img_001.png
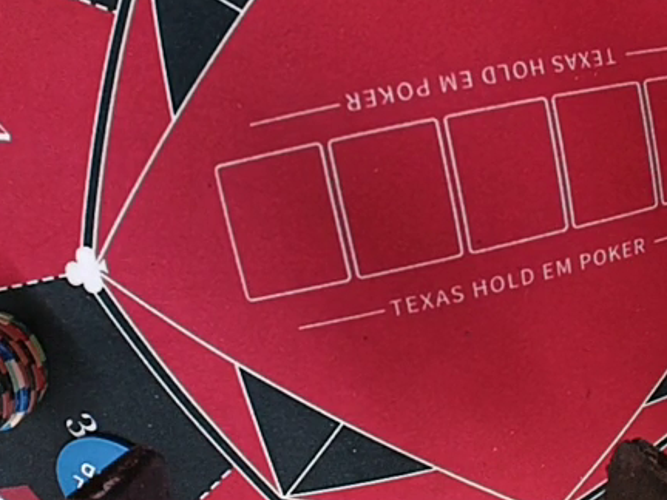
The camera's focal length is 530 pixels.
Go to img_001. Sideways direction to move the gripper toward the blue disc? Left
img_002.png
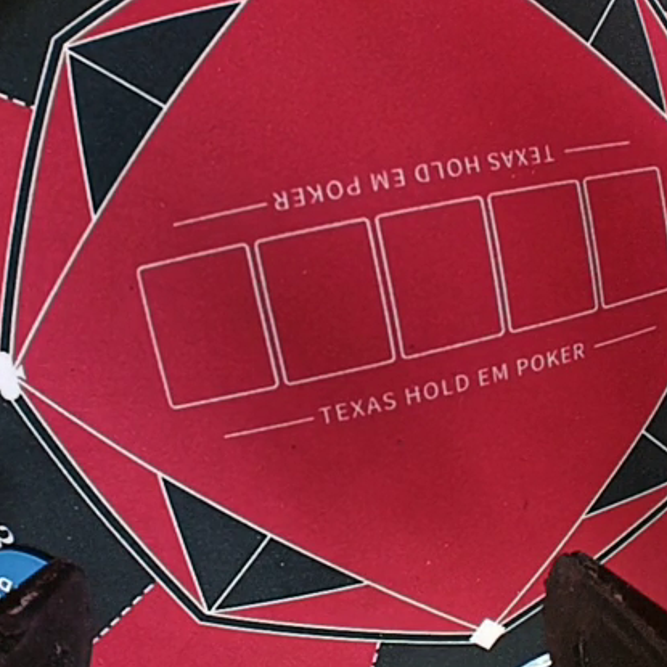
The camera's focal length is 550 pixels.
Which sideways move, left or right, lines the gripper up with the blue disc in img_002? Left
